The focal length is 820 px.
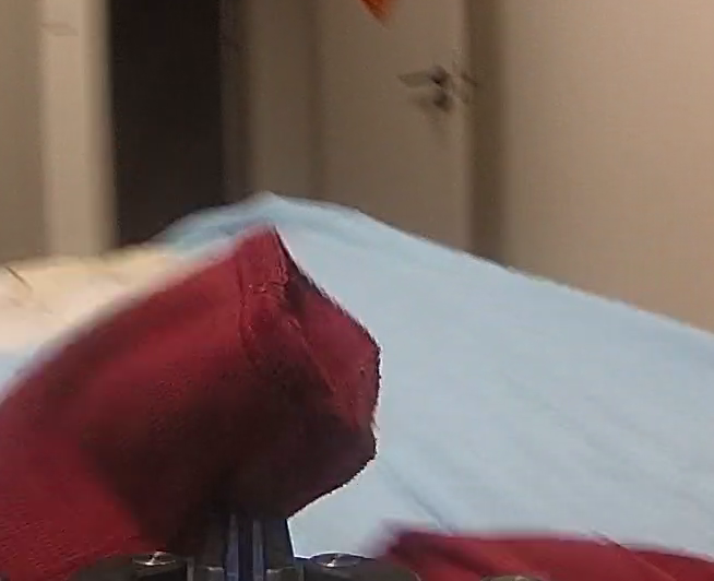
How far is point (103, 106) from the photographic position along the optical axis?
282.6cm

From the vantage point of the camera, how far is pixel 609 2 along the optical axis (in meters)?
2.113

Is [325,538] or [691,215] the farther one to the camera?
[691,215]

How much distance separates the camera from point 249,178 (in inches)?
165.57

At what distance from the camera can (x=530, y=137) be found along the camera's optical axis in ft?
8.293

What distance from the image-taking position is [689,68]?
1.883 meters

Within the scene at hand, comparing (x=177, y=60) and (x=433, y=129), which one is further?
(x=177, y=60)

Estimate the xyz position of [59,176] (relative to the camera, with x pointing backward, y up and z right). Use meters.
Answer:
(-2.732, 0.410, -1.037)

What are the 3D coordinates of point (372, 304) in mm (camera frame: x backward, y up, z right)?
(-944, -16, 18)

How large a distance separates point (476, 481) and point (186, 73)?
13.583ft

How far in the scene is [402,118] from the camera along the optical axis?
2.509 m

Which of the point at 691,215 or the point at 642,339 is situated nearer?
the point at 642,339

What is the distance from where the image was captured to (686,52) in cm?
188.8

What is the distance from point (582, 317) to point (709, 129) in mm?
1279

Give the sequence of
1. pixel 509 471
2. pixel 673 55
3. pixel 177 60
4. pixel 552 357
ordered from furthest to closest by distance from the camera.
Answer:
pixel 177 60, pixel 673 55, pixel 552 357, pixel 509 471

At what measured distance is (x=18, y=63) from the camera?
2615mm

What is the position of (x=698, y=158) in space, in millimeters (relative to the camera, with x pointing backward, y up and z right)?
(-1901, 329, 854)

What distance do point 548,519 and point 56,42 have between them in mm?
2673

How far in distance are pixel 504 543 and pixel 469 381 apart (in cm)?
29.6

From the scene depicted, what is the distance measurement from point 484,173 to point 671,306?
3.114ft

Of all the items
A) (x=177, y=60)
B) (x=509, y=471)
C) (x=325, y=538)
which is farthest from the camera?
(x=177, y=60)

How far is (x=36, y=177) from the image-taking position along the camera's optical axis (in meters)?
2.701

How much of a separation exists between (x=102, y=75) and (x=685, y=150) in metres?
1.951
